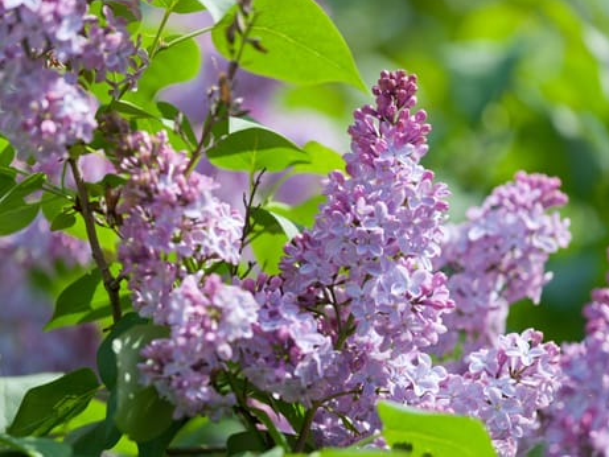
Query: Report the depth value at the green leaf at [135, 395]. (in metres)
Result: approximately 0.81 metres
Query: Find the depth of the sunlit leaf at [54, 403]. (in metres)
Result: approximately 0.90 metres
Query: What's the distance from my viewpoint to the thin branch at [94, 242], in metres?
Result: approximately 0.86 metres
